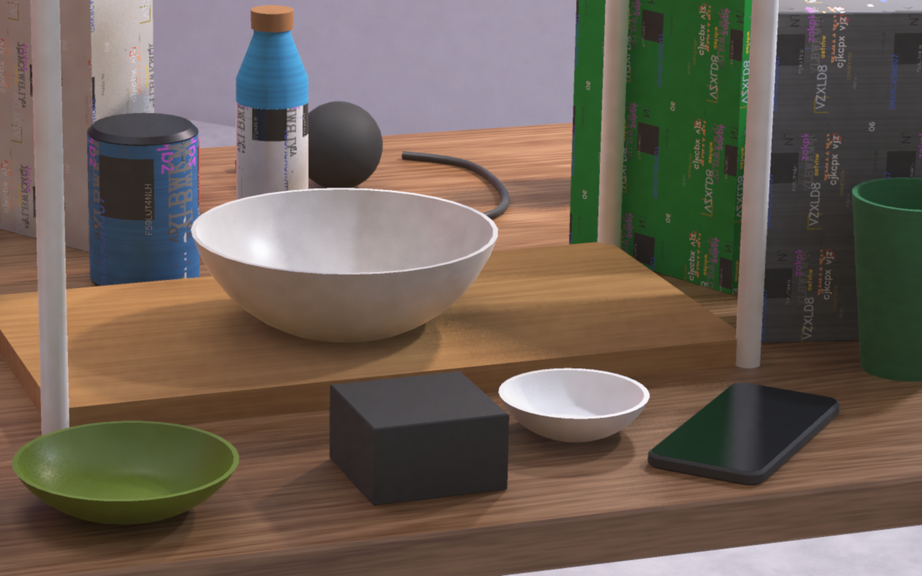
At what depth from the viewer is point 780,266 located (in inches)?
73.44

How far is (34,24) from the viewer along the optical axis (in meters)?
1.612

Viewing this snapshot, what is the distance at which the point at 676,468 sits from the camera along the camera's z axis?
65.10 inches

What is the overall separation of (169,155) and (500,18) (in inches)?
117.70

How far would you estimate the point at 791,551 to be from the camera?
3367mm

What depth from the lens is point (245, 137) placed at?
6.767 ft

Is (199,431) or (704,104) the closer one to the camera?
(199,431)

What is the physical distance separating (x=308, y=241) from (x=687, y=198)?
267mm

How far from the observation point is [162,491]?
1602 millimetres

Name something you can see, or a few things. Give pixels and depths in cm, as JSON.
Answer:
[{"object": "can", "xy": [142, 198], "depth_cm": 192.6}, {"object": "phone", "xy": [744, 433], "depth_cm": 169.5}]

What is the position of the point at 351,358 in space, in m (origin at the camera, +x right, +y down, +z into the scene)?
(-0.067, 0.043, 1.782)

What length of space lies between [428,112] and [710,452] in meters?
3.360

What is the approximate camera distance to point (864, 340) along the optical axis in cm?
182.4

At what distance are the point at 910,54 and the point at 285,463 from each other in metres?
0.488

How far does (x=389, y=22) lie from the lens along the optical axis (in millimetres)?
4988

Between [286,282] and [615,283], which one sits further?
[615,283]

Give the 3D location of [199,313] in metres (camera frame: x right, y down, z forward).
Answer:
(-0.167, 0.016, 1.862)

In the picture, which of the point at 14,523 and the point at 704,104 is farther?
the point at 704,104
